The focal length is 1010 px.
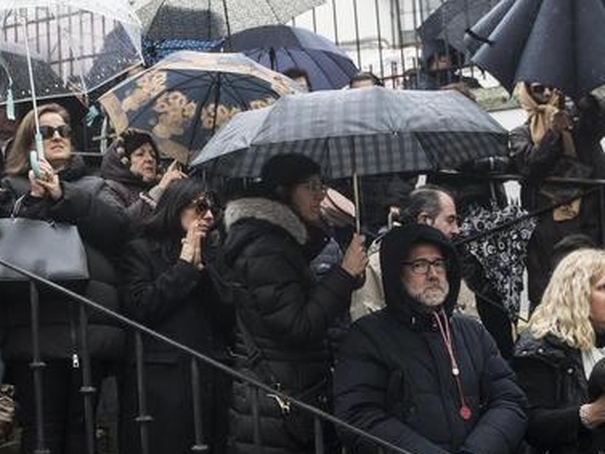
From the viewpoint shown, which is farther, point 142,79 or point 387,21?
point 387,21

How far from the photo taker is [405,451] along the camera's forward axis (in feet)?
11.3

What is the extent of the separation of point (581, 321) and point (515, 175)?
1.62 metres

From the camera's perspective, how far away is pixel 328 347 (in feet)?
13.6

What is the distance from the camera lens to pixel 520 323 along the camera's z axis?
6.21 m

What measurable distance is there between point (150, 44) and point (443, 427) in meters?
4.51

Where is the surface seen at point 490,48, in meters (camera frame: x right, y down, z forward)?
(0.94, -0.89, 5.10)

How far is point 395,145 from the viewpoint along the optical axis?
4.56 meters

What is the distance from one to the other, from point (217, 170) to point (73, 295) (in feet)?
3.13

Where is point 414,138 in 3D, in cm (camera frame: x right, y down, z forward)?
(50, -39, 454)

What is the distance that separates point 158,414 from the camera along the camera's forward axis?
4.07 m

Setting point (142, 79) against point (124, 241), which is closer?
point (124, 241)

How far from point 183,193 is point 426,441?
1.51 metres

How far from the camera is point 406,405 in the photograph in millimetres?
3719

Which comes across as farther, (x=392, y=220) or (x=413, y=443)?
(x=392, y=220)

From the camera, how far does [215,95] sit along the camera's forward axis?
5.35m

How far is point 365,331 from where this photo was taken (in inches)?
151

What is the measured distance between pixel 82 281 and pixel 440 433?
61.1 inches

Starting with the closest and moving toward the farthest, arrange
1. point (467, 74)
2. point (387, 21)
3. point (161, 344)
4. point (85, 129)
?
point (161, 344)
point (85, 129)
point (467, 74)
point (387, 21)

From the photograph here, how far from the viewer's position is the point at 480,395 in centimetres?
385

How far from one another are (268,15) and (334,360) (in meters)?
3.66

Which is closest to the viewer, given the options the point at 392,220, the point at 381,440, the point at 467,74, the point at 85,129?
the point at 381,440

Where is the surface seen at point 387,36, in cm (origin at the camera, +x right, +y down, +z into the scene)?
(122, -274, 1461)
